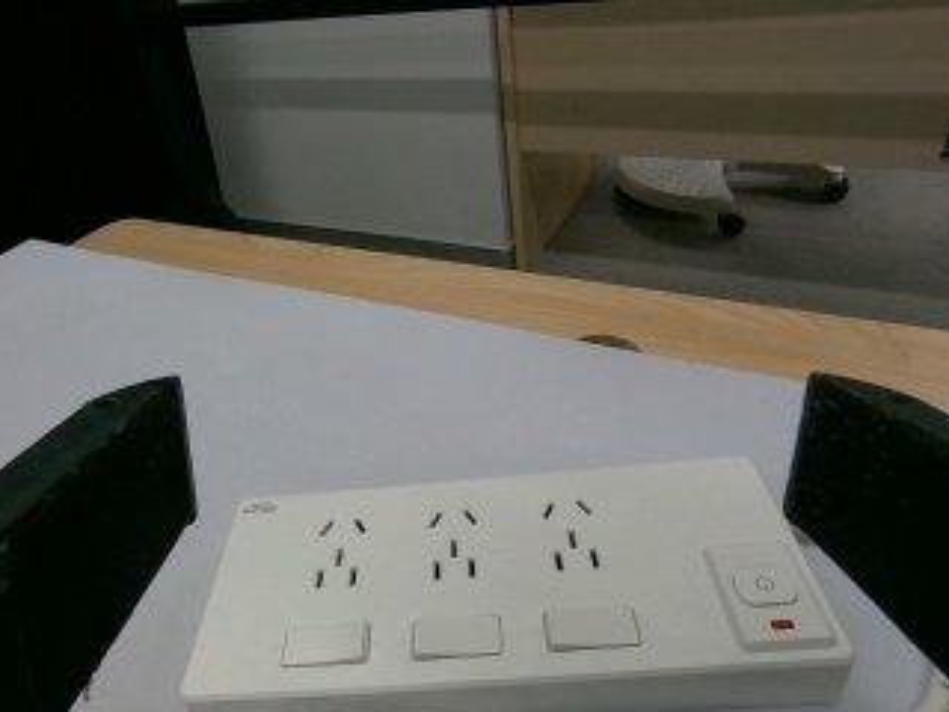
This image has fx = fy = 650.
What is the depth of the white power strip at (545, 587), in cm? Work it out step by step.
True size ≈ 20.9 cm
Edges: (212, 595), (814, 581)
Size in the image = √((814 - 212)² + (595 - 581)²) = 602 px
Distance = focal length × true size / size in the image = 650 × 20.9 / 602 = 22.6 cm
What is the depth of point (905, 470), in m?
0.075
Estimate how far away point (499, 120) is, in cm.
142.4
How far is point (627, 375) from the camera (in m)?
0.344
